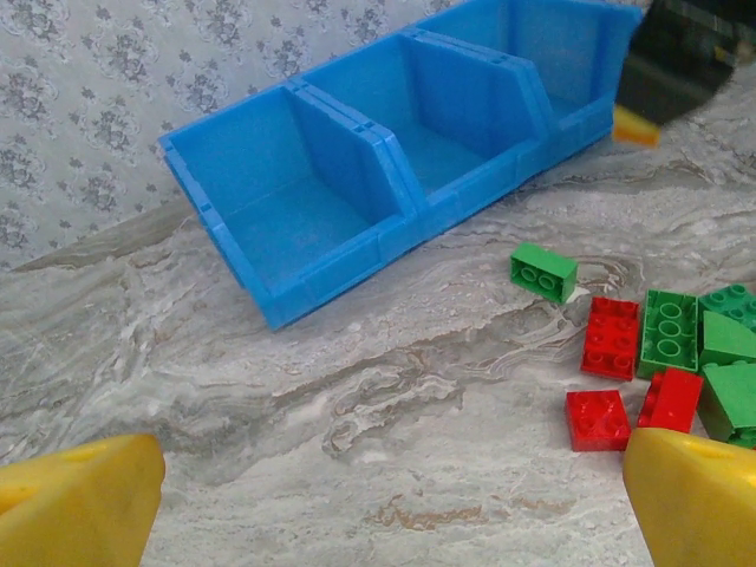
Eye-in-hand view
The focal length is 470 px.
(1) In a vertically flipped version of this photo, is the green lego at pixel 545,272 on the left or right?
Solution: right
(2) If this image were projected onto a thin translucent screen, which side of the green brick at pixel 728,395 would the red lego at pixel 597,418 seem to be on, right or left, to someone standing beside the projector?
Solution: left
(3) If the green lego at pixel 545,272 slid into the green brick at pixel 728,395, which way would the green brick at pixel 728,395 get knocked from the camera's view, left or right?
Solution: right
